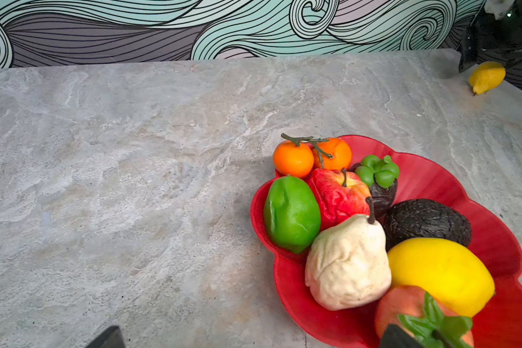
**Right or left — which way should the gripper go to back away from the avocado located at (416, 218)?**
left

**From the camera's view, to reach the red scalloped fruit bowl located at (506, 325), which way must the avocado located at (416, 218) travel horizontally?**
right

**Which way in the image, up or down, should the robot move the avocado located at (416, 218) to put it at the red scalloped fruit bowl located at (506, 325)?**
down

